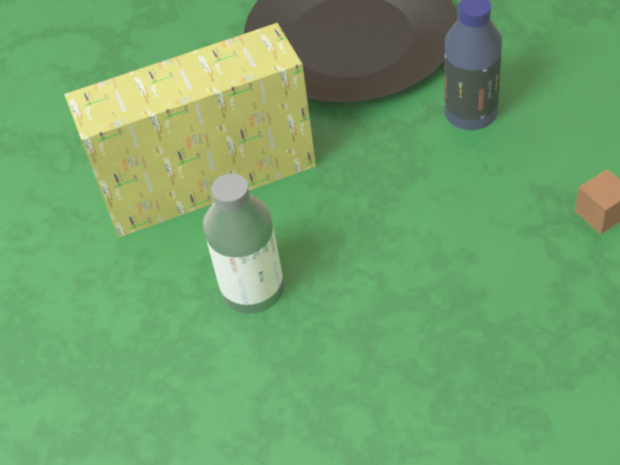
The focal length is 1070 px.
[request] Check whether the spot at pixel x=78, y=147 lies at a greater depth than the box @ x=195, y=126.
[reply] yes
[request] Estimate the distance between the camera and the bottle @ x=472, y=66. Give it in millimetres.
[reply] 1011mm
[request] Could you estimate how far the block @ x=604, y=201 is from the camera (millimetres)?
[reply] 961mm
[request] How far back from the lens is the spot at pixel x=329, y=267 (millimetres)?
[reply] 987mm
[request] Need depth of the spot at pixel x=284, y=322 from the camera. Give it in millimetres.
[reply] 954mm
[request] How far back from the lens is the spot at pixel x=35, y=373 (millimetres)?
[reply] 945mm
[request] How far away does the spot at pixel x=196, y=182 sit from the point where this was shot (millimetres)?
[reply] 1018mm
